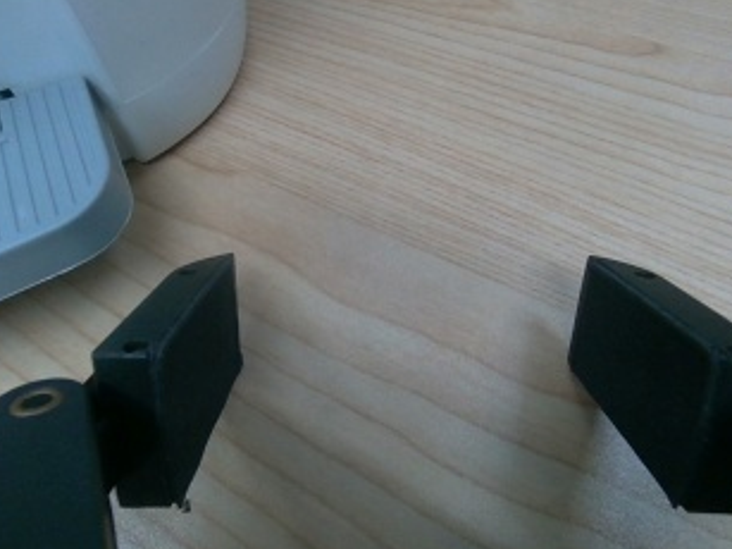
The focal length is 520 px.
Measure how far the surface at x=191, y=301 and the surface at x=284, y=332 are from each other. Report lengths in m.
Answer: around 0.037 meters
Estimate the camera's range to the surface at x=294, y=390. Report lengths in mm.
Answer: around 103 millimeters
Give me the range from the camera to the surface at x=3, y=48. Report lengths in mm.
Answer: around 94 millimeters
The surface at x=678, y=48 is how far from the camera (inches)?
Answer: around 6.0 inches
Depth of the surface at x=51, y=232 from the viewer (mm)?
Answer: around 84 millimeters
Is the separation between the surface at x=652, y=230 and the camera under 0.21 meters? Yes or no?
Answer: yes
